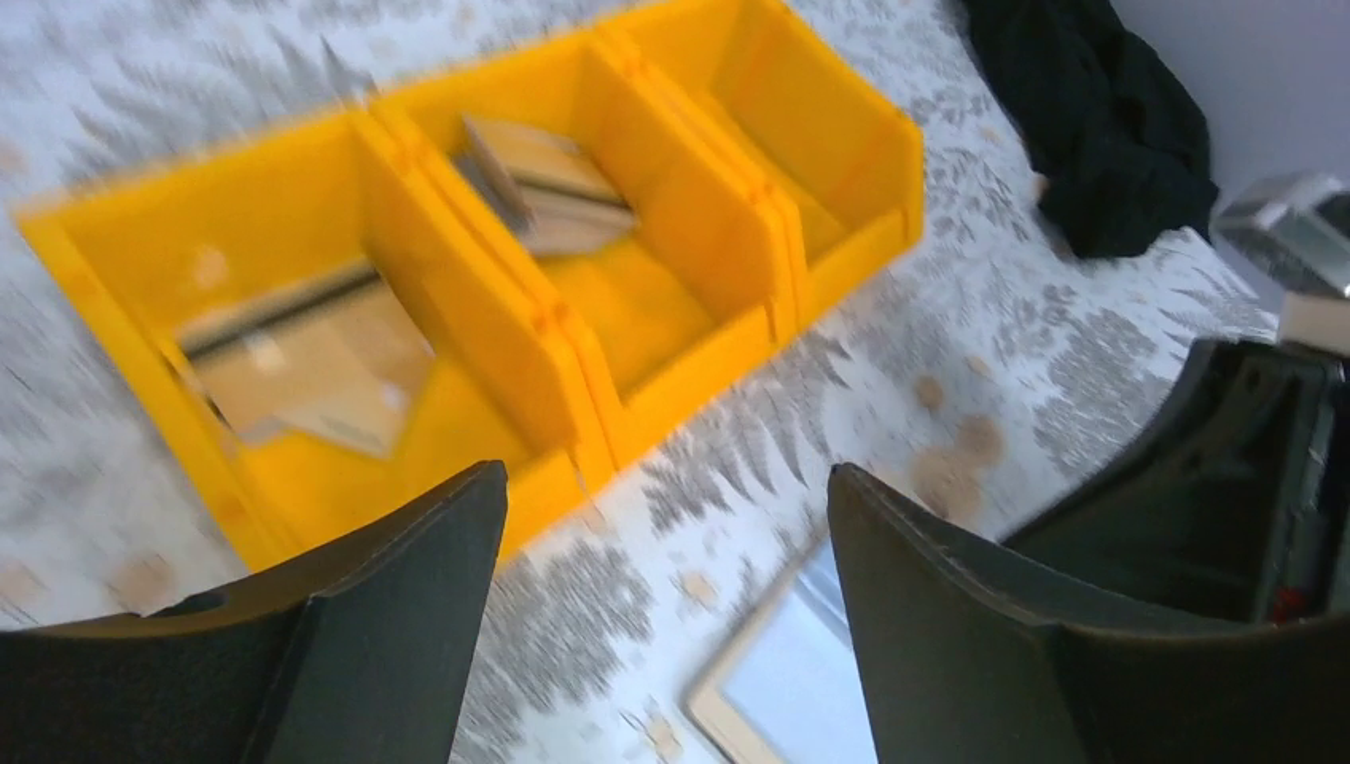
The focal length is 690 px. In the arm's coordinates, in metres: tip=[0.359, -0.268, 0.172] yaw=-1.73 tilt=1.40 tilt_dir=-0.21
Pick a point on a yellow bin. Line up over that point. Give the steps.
Yellow bin: at (190, 239)
Going straight down, the gripper lands at: (565, 616)
Offset right in the image: about -0.157 m
Offset up in the image: about 0.114 m
Image right, in the arm's axes = (cos(yaw), sin(yaw)) = (cos(-1.73), sin(-1.73)) = (-0.159, -0.987)
Image up, in the arm's axes = (-sin(yaw), cos(yaw)) = (0.987, -0.159)
Move = offset right * image right + offset up * image up = -0.157 * (-0.159, -0.987) + 0.114 * (0.987, -0.159) = (0.137, 0.137) m
Target = tip + move = (0.359, -0.268) + (0.137, 0.137) = (0.496, -0.131) m
Length of the move = sqrt(0.137^2 + 0.137^2) = 0.194 m
Lined up already (within 0.02 m)? 0.194 >= 0.02, so no
